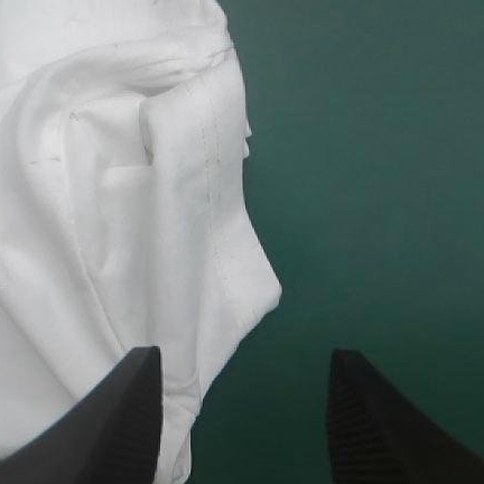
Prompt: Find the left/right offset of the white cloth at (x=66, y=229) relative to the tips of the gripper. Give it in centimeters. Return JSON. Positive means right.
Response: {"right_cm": -7.0}

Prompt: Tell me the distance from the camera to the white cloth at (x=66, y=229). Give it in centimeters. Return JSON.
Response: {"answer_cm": 22.1}

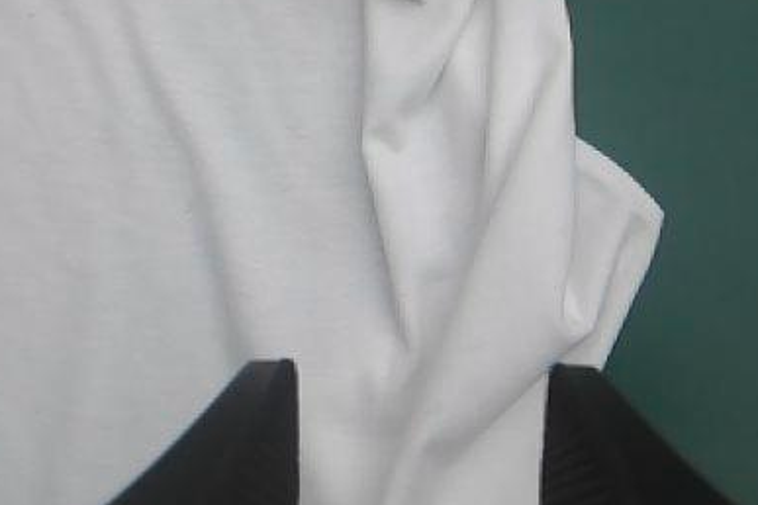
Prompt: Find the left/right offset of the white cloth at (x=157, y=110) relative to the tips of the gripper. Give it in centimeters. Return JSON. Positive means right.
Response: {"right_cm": -9.7}

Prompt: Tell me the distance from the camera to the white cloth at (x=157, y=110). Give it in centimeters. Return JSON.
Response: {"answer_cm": 36.4}

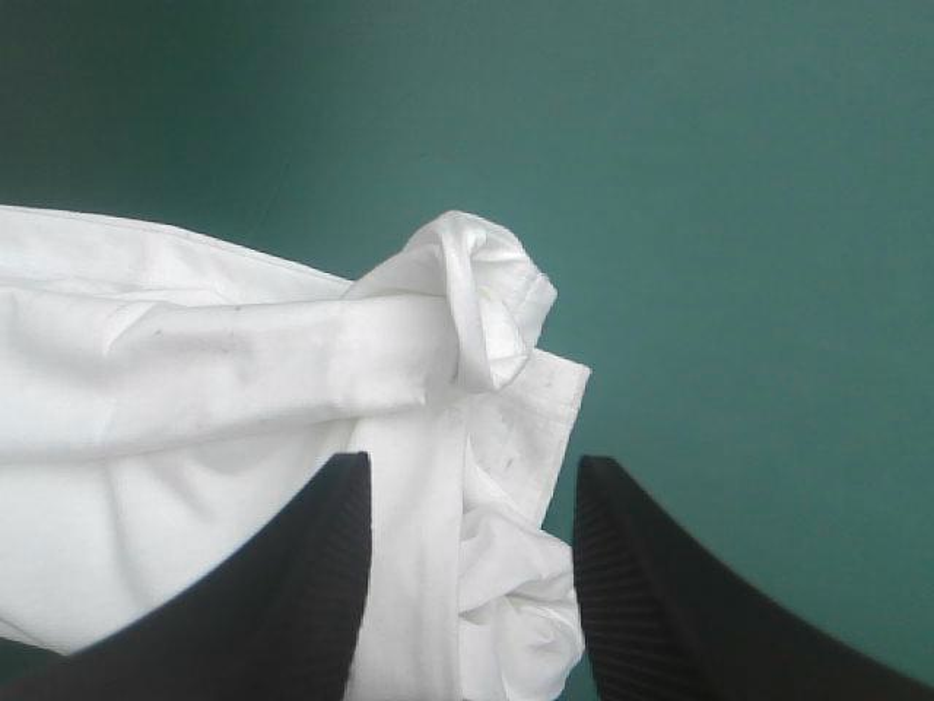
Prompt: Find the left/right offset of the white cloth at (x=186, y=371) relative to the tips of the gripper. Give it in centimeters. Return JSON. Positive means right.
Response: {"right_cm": -9.9}

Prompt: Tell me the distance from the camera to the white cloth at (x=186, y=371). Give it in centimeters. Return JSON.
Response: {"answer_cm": 25.2}

